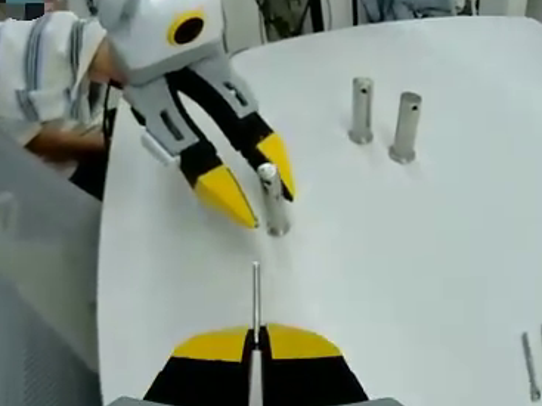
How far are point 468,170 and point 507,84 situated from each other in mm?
243

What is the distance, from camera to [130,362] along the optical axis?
185 millimetres

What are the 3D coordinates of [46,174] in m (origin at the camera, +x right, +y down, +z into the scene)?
(-0.218, -0.025, 0.247)

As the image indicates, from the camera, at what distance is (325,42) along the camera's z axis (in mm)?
491

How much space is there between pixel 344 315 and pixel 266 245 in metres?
0.081

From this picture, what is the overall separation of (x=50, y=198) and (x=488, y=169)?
424mm

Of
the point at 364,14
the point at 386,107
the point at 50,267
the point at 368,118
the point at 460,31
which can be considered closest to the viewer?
the point at 50,267

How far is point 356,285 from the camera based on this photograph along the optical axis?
20.7 centimetres

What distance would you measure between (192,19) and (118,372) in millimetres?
242

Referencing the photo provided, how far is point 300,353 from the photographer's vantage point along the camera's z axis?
0.292 ft

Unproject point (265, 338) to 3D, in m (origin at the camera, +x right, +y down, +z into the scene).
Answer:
(-0.002, 0.049, 0.106)

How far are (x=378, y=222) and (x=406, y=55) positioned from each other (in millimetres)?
341

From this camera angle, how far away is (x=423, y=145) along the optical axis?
288 millimetres

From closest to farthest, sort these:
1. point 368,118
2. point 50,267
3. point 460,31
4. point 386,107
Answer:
point 50,267, point 368,118, point 386,107, point 460,31

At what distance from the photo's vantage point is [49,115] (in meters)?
0.232

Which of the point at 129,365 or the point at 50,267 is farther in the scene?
the point at 50,267

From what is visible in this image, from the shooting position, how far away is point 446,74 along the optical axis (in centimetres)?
37.8

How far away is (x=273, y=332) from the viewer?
0.347 ft

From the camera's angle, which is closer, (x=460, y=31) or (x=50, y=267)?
(x=50, y=267)

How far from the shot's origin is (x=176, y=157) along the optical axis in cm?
19.6

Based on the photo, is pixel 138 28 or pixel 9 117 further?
pixel 9 117

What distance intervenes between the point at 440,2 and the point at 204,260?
2147mm

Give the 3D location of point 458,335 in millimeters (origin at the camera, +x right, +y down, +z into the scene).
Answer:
(125, 89, 167)
